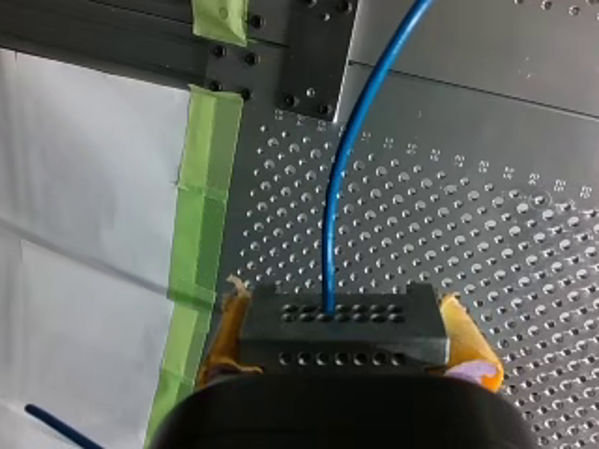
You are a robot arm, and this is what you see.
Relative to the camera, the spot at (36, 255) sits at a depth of 0.63 meters.
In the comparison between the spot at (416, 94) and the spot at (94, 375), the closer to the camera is the spot at (416, 94).
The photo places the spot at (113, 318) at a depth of 0.61 meters.
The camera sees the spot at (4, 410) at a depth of 0.72 meters.
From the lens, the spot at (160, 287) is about 0.58 meters away.
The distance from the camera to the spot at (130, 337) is 0.61 meters.
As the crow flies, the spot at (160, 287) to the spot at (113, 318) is 0.08 meters.
